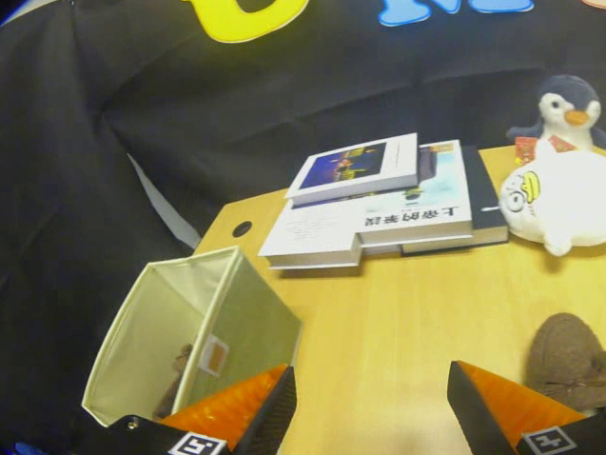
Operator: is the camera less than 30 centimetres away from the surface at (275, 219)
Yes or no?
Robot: No
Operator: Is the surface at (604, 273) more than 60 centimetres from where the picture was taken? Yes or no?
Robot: No
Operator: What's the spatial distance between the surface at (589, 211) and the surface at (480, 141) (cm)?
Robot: Around 45.5 centimetres
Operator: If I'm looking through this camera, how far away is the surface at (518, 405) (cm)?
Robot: Around 7.2 centimetres
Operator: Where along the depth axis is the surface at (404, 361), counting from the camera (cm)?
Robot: Around 31.4 centimetres
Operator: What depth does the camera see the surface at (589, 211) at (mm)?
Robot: Around 257 millimetres
